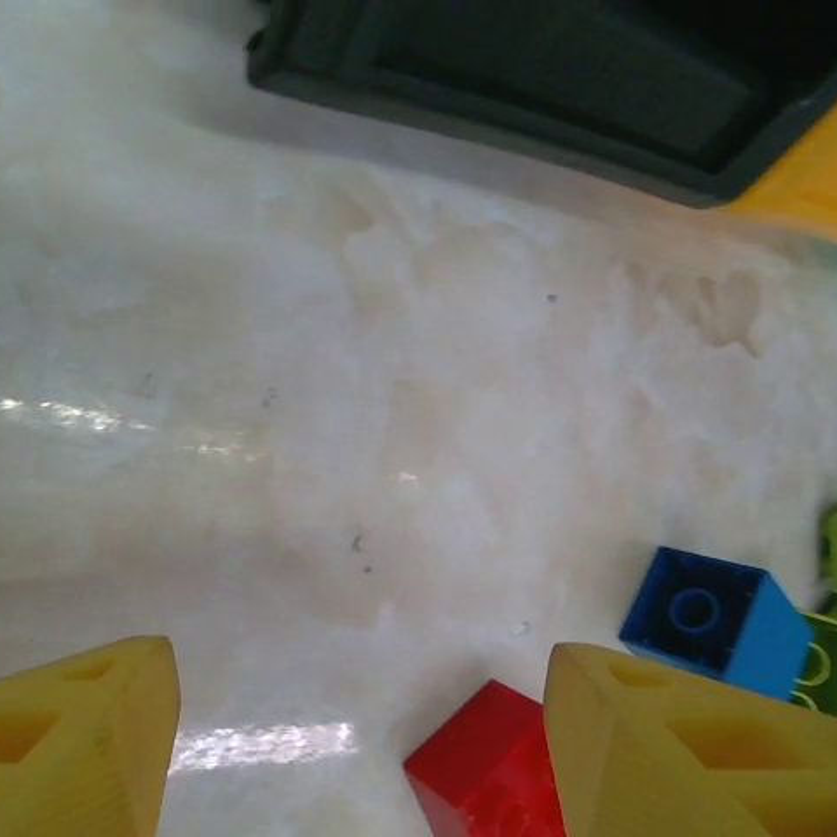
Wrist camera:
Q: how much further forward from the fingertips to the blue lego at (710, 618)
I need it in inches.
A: 3.0
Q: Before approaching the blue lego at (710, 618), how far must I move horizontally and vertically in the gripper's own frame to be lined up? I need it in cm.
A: right 9.6, down 5.8
